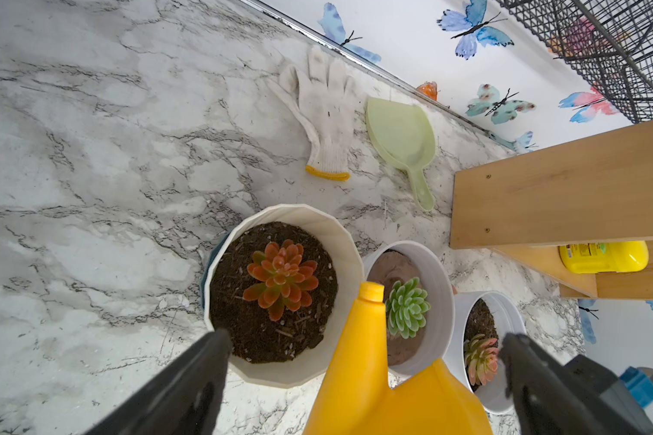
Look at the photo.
Determine the axial distance between the fingertips and the ribbed white pot at (287,374). Use a full sentence.

Along the tool axis, the ribbed white pot at (287,374) sits beyond the tool tip by 8.7 cm.

Guess how far the work glove is from the lens. Use a full sentence.

The z-distance from the camera to the work glove is 45.0 cm.

Advance the TCP 9 cm along its approach direction: would it remain short of the red-orange succulent at (284,275)?

yes

Seen from my wrist camera, is the ribbed white pot at (287,374) above or below my line, and how far? Use a full sentence.

In tool coordinates, the vertical delta from the gripper's pointing axis to the ribbed white pot at (287,374) is 15.7 cm down.

Is the separation between the green succulent at (408,304) and the tool tip below 20 cm?

no

You're looking through the wrist camera. How would you move to aim straight at the work glove? Use a full sentence.

Relative to where the gripper currently aims, the work glove lies 7.5 cm to the left and 0.2 cm up.

